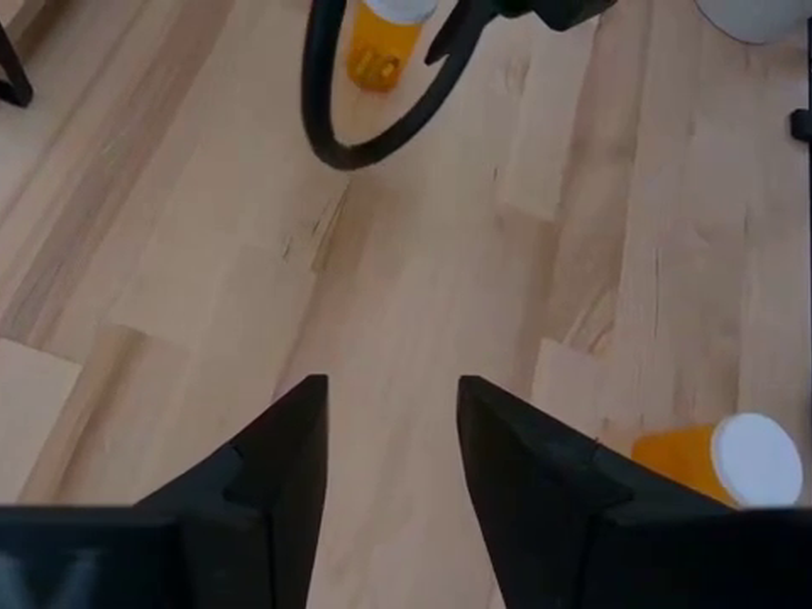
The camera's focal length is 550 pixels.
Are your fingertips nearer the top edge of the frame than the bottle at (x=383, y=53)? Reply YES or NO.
NO
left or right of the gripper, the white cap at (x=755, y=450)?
right
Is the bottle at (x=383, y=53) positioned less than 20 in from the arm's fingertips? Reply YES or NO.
YES
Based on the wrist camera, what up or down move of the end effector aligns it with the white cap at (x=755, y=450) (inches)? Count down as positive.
+3.9
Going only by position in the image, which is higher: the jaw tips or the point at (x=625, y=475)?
the jaw tips
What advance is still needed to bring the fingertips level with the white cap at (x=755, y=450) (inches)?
5.0
